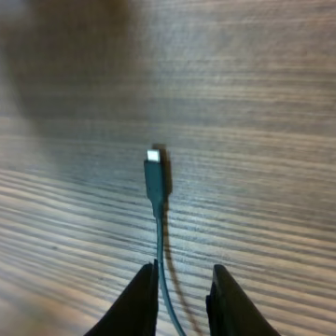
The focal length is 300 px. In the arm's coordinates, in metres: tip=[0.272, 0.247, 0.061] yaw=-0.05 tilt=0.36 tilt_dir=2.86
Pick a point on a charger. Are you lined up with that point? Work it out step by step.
Charger: at (157, 182)
Spot straight below the gripper: (233, 189)
Offset right in the image ≈ -0.042 m
Offset up in the image ≈ -0.001 m
Image right, in the arm's axes = (cos(yaw), sin(yaw)) = (cos(-0.05), sin(-0.05)) = (0.999, -0.050)
Image up, in the arm's axes = (-sin(yaw), cos(yaw)) = (0.050, 0.999)
Move = offset right · image right + offset up · image up = -0.042 · (0.999, -0.050) + (-0.001) · (0.050, 0.999) = (-0.042, 0.001) m
New position = tip + move = (0.272, 0.247) + (-0.042, 0.001) = (0.230, 0.248) m
Length of the move = √((-0.042)² + 0.001²) = 0.042 m
Lined up (within 0.02 m)? 0.042 ≥ 0.02, so no
